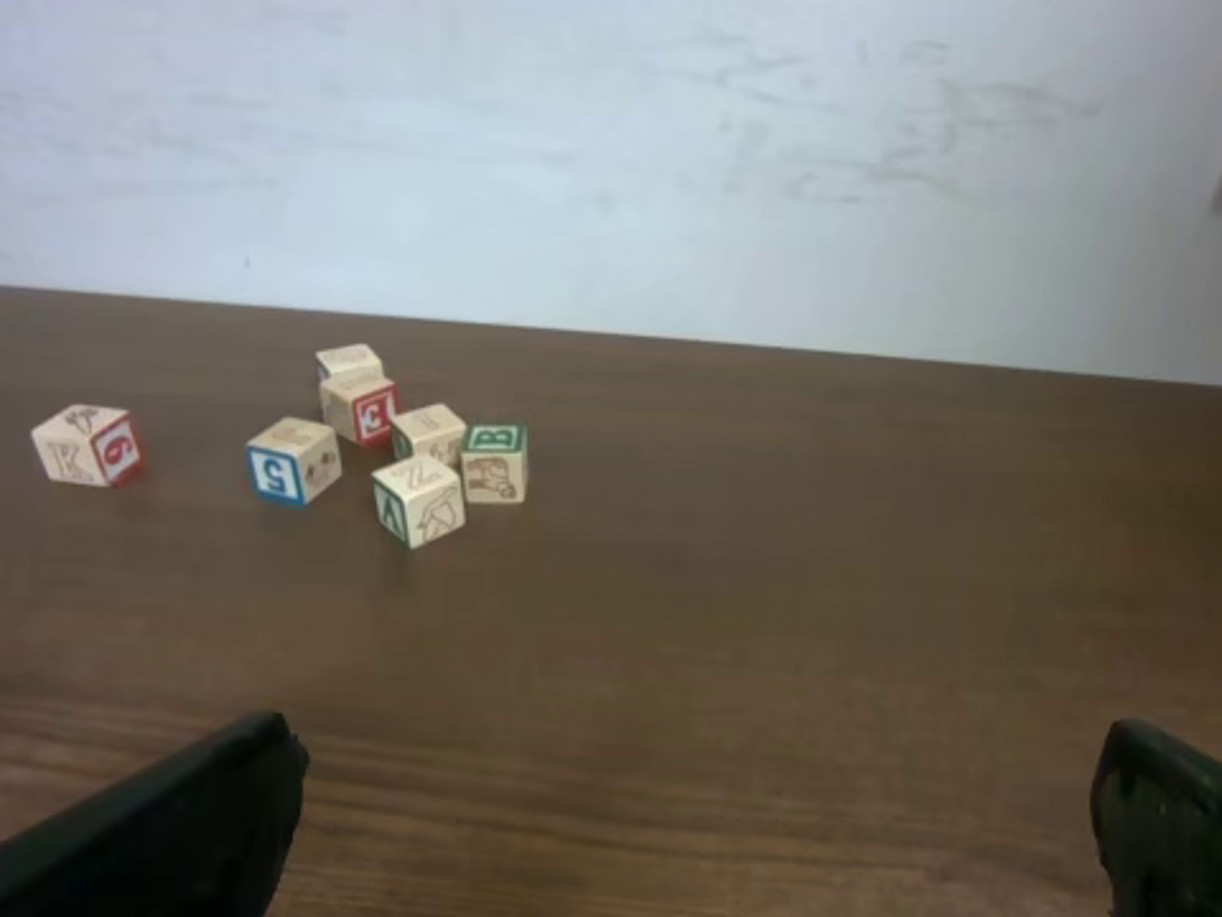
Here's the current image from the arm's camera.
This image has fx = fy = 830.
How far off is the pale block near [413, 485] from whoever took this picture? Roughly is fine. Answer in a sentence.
The z-distance from the camera to the pale block near [413, 485] is 0.38 m.
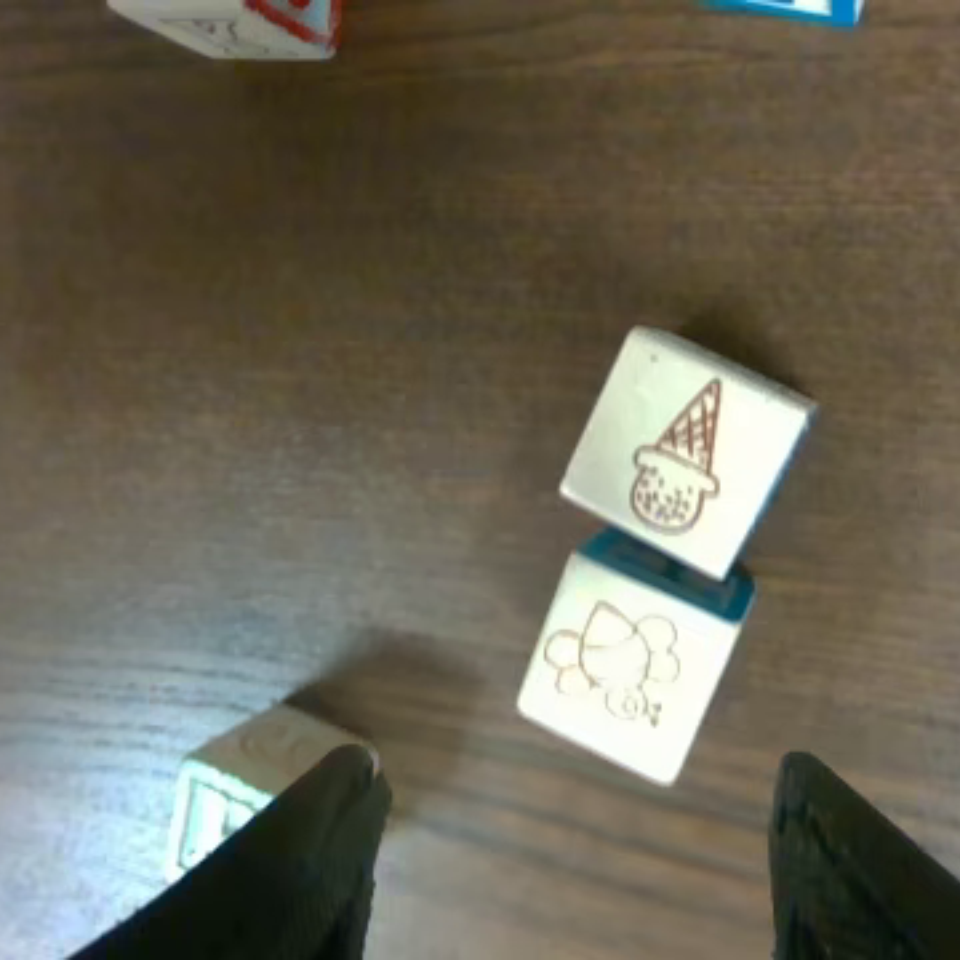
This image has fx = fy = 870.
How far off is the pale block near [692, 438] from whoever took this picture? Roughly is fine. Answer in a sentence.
The z-distance from the camera to the pale block near [692, 438] is 0.13 m.
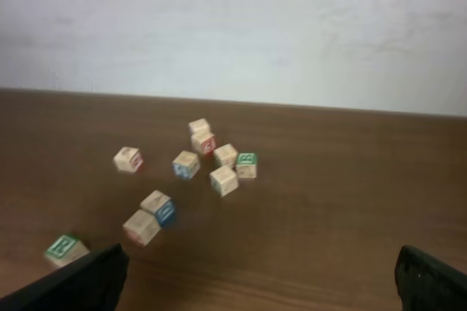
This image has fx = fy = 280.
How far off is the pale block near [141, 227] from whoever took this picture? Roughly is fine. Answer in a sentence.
The z-distance from the camera to the pale block near [141, 227] is 0.36 m.
